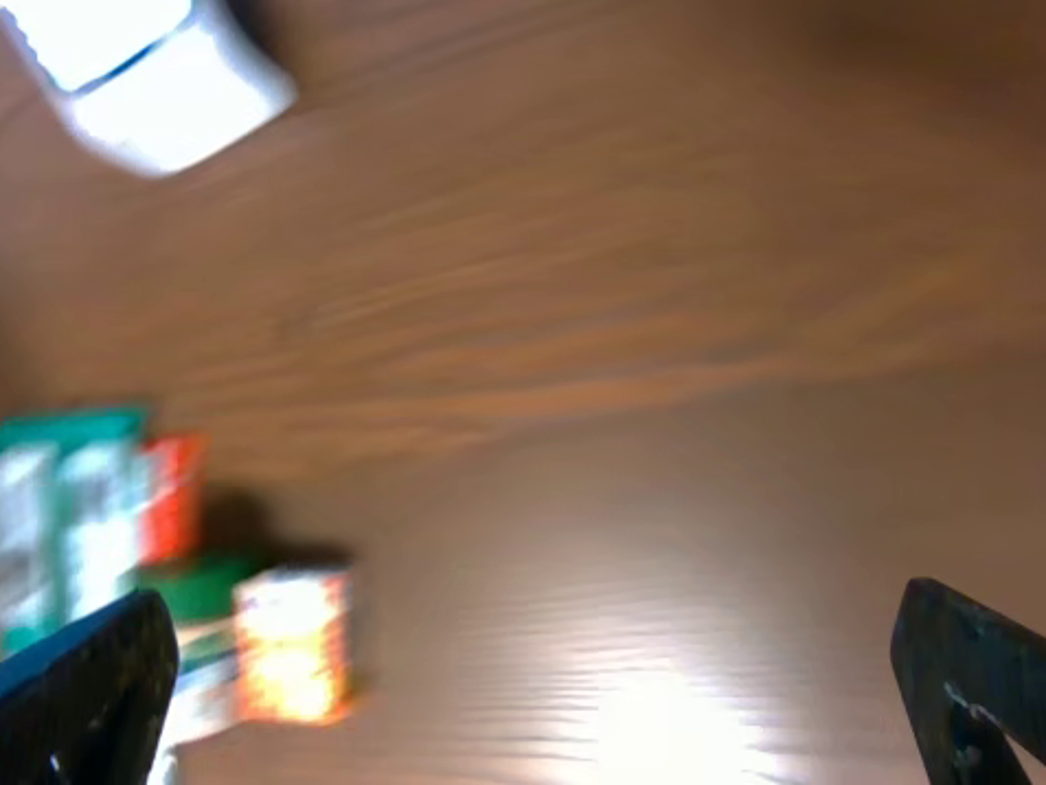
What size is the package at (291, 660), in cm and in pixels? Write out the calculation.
True size ≈ 7.7 cm
Endpoints: (291, 569), (291, 720)
Size in the image = 720 - 569 = 151 px
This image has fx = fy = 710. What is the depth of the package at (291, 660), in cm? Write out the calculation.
Depth = focal length * true size / size in the image = 710 * 7.7 / 151 = 36.2 cm
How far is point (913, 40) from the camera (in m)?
0.297
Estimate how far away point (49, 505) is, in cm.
44.4
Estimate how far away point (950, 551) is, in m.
0.292
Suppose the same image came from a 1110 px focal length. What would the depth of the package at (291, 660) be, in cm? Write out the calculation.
Depth = focal length * true size / size in the image = 1110 * 7.7 / 151 = 56.6 cm
